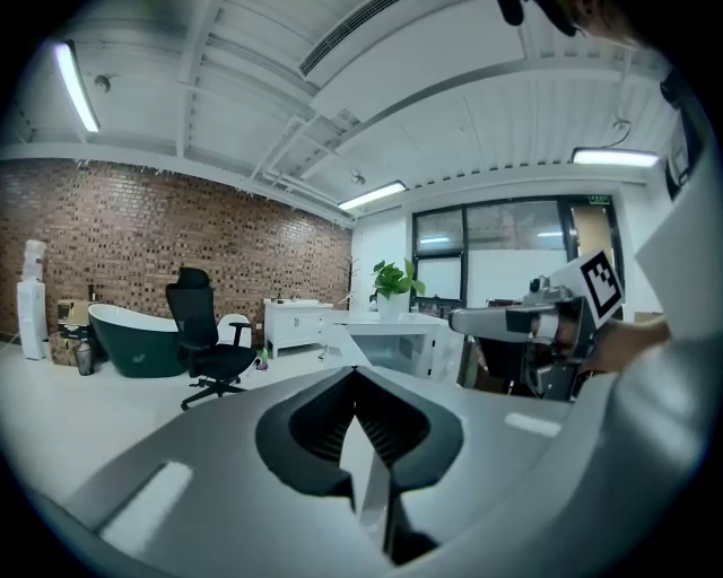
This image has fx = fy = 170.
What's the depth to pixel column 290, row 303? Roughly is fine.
2.55 m
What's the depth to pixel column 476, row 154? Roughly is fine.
1.65 m
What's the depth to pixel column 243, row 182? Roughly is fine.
2.04 m
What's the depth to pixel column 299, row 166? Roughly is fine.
2.25 m
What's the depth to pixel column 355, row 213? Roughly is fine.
3.44 m
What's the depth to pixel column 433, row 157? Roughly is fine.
1.90 m
